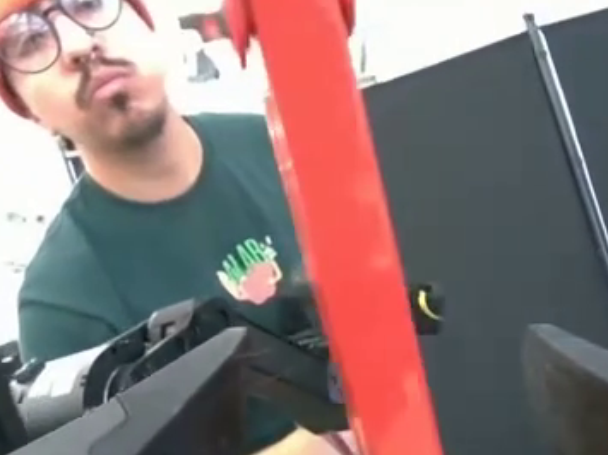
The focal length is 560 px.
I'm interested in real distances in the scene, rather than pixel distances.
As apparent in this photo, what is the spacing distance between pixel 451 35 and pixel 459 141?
56.3 centimetres

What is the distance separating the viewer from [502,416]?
7.179ft

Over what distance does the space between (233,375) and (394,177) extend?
7.227ft

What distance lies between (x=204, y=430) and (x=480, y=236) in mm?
2243

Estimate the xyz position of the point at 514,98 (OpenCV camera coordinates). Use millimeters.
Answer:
(843, -517, 2184)

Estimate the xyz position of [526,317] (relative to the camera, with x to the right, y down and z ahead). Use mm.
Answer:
(906, 365, 2174)

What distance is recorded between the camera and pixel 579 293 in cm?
213.9

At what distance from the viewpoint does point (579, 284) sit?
2.138m

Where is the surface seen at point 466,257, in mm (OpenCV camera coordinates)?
(661, 121, 2207)

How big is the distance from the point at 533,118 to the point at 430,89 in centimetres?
42.6

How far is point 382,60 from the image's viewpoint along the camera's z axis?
2.503m

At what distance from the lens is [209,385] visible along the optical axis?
81 mm

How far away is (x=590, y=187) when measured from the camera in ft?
6.949

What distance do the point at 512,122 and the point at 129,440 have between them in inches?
91.66

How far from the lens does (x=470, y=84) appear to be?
221.7 centimetres

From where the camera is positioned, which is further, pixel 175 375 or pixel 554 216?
pixel 554 216

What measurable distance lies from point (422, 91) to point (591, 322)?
1162mm

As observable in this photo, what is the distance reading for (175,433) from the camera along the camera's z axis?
6.9 cm

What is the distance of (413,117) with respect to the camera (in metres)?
2.247
